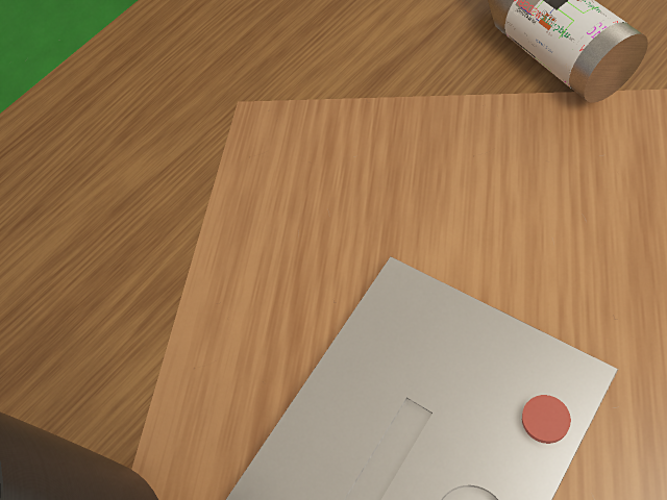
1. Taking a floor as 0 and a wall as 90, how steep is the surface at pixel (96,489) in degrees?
Roughly 88 degrees.
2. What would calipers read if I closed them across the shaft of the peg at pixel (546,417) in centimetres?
Roughly 2.5 centimetres.
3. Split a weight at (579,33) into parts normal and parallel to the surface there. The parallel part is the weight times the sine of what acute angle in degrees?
Roughly 28 degrees.
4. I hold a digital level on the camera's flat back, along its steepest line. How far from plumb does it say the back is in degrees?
Roughly 59 degrees.
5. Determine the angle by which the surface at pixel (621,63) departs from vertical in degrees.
Roughly 0 degrees.
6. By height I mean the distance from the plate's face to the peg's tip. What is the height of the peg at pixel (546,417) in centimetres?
Roughly 0.6 centimetres.
